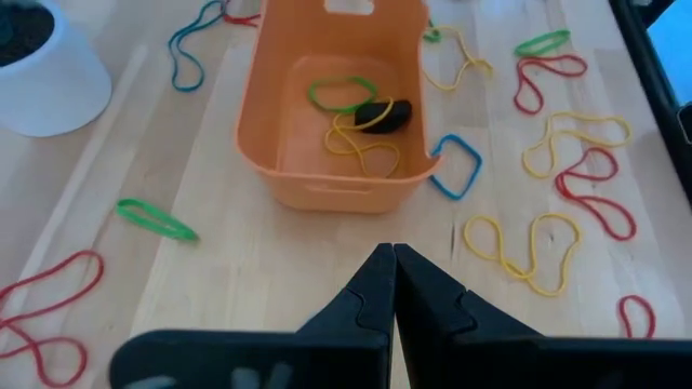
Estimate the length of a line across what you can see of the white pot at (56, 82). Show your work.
True size ≈ 10.2 cm
Edge pixels: (23, 134), (84, 36)
Apparent size = sqrt((84 - 23)^2 + (134 - 36)^2) = 115 px
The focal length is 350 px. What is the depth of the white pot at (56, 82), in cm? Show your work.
Depth = focal length * true size / apparent size = 350 * 10.2 / 115 = 31.0 cm
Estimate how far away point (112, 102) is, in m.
0.338
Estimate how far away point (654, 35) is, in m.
0.432
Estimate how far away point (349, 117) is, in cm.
34.1
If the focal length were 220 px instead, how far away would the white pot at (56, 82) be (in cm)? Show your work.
Depth = focal length * true size / apparent size = 220 * 10.2 / 115 = 19.5 cm
